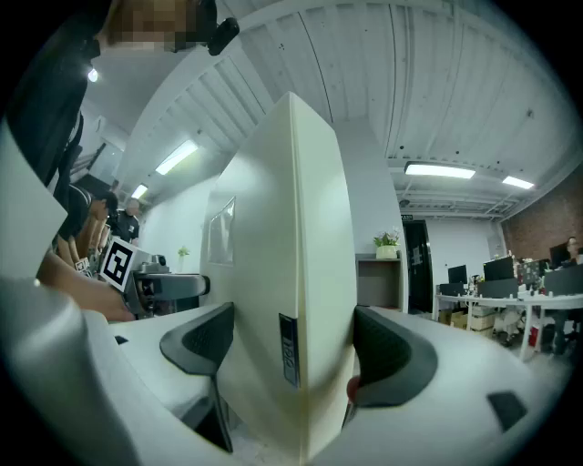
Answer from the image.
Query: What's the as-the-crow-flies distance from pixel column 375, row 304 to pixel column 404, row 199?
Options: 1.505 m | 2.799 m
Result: 2.799 m
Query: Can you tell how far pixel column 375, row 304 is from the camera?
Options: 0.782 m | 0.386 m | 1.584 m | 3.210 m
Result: 0.782 m
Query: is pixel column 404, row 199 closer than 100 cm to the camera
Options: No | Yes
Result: No
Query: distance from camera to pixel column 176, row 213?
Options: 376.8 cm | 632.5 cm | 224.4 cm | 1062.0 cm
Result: 224.4 cm
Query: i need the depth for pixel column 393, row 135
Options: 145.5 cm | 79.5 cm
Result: 145.5 cm
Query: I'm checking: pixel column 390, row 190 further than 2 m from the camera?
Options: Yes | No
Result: No
